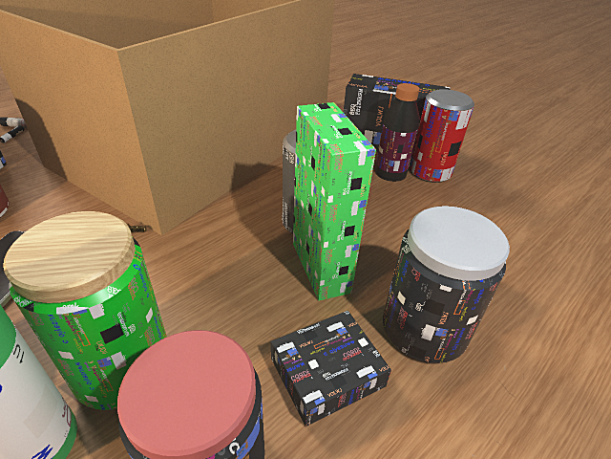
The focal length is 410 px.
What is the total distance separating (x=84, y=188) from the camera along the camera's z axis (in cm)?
57.7

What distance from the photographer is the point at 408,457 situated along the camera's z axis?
0.33 m

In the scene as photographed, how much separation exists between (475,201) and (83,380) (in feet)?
1.73

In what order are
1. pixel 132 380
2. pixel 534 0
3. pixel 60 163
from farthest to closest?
pixel 534 0 → pixel 60 163 → pixel 132 380

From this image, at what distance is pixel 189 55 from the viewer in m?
0.44

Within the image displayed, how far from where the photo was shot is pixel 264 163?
2.110 feet

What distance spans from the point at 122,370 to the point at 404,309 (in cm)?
23.5

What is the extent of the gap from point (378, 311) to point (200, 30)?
1.158 feet

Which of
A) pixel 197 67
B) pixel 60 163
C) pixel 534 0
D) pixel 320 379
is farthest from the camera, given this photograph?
pixel 534 0

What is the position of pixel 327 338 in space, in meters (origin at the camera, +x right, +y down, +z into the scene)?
(0.020, 0.099, 0.374)

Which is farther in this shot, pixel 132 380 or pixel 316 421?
pixel 316 421

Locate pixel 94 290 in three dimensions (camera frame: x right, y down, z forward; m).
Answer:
(-0.135, 0.039, 0.264)

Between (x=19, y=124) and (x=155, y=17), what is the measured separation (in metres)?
0.29

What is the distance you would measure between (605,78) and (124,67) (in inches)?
44.51

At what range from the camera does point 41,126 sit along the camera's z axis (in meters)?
0.55

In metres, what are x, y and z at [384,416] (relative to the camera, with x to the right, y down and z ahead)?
(0.067, 0.159, 0.352)

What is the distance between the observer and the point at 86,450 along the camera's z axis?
1.054 feet

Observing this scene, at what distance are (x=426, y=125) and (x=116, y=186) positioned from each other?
1.387 feet

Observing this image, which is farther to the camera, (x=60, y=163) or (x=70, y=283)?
(x=60, y=163)

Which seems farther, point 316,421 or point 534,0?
point 534,0

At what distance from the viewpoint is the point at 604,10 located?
161.6cm

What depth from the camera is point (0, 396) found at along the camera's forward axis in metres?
0.25

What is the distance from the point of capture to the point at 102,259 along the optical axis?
0.886 feet
